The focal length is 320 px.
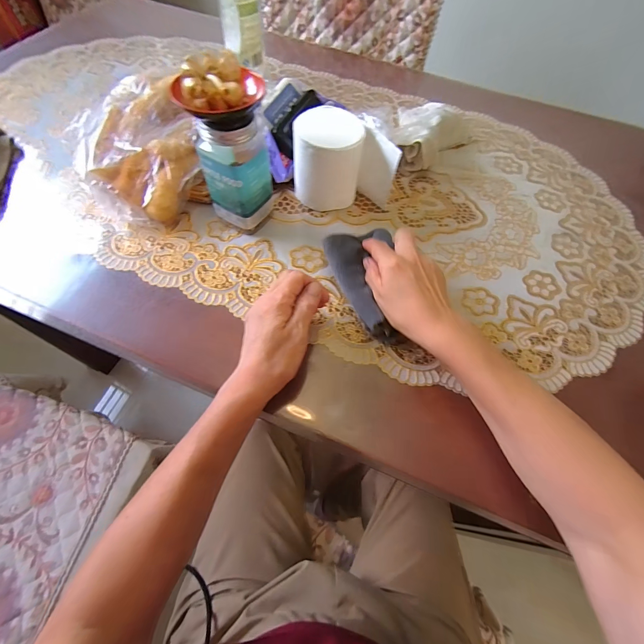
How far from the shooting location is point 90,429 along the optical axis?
630 millimetres

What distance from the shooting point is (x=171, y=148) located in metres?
0.426

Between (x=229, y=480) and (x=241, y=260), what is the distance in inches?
14.20

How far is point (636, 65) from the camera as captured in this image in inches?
52.35

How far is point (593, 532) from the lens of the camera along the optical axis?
235 mm

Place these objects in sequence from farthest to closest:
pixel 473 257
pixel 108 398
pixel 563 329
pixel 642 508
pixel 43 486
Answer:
pixel 108 398 > pixel 43 486 > pixel 473 257 > pixel 563 329 > pixel 642 508

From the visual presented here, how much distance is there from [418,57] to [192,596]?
3.963 feet

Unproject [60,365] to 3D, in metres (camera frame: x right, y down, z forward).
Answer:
(-0.882, 0.148, 1.084)

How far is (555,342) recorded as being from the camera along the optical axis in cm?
40.1

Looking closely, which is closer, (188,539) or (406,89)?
(188,539)

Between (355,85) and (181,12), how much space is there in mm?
597

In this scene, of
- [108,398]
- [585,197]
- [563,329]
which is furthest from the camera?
[108,398]

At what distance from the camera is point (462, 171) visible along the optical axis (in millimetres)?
548

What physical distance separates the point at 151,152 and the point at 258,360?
33.0cm

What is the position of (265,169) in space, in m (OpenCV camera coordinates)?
(-0.070, -0.189, 0.398)

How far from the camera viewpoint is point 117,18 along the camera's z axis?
2.690ft

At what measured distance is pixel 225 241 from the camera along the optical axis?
17.73 inches

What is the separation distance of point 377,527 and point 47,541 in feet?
1.851

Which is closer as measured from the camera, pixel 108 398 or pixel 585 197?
pixel 585 197

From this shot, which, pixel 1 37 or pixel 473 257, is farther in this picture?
pixel 1 37

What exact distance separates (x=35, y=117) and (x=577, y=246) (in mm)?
931

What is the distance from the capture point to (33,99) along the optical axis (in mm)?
592

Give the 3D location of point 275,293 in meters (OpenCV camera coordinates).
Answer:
(-0.045, -0.027, 0.315)
